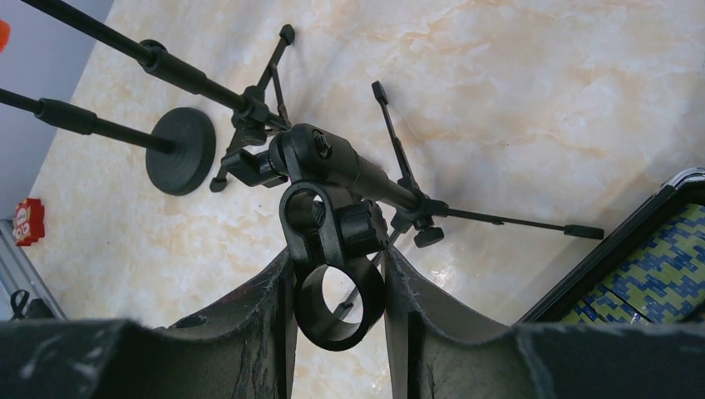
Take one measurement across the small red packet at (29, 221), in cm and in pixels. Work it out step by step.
True size ≈ 7.6 cm
Edge pixels: (29, 198), (29, 245)
Size in the image = 245 − 198 = 47 px
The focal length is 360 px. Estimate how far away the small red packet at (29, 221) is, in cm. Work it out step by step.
Depth = focal length × true size ÷ size in the image = 360 × 7.6 ÷ 47 = 58.2 cm
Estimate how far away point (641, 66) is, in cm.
25.0
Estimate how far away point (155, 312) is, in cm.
43.4
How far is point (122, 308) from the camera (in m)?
0.463
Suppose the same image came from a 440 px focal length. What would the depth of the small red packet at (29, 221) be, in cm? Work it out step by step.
Depth = focal length × true size ÷ size in the image = 440 × 7.6 ÷ 47 = 71.1 cm
